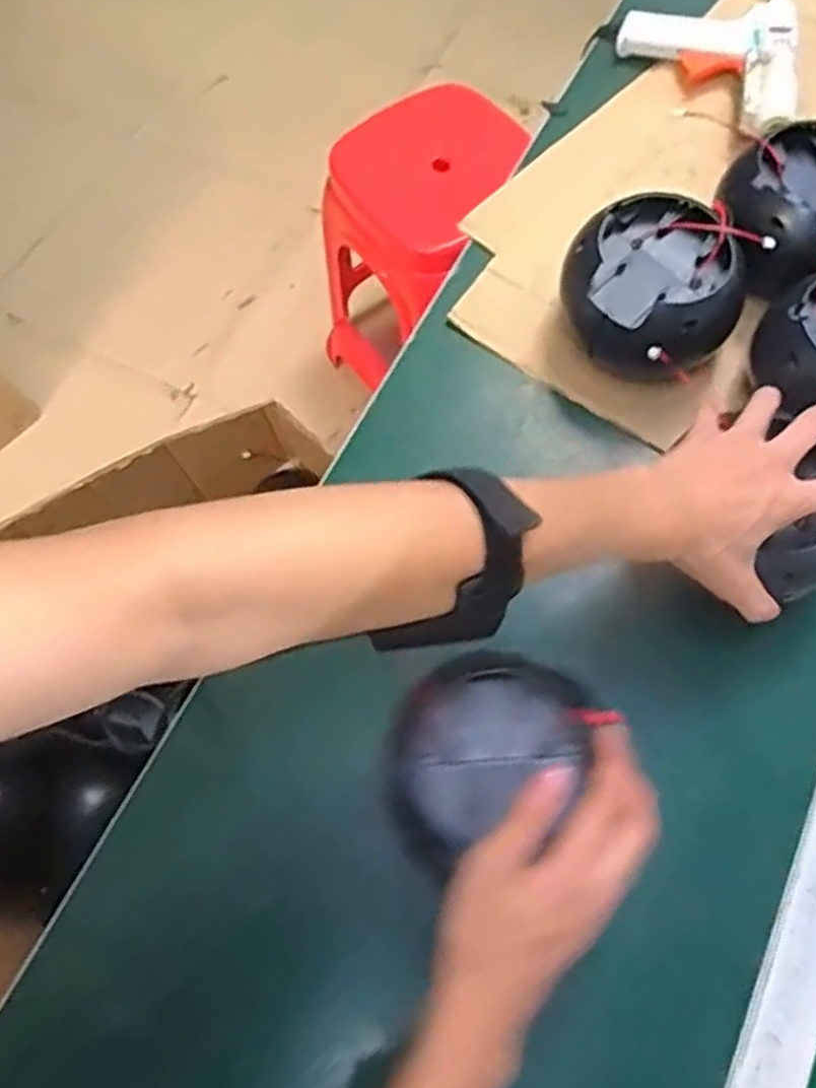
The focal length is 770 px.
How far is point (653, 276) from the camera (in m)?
0.533
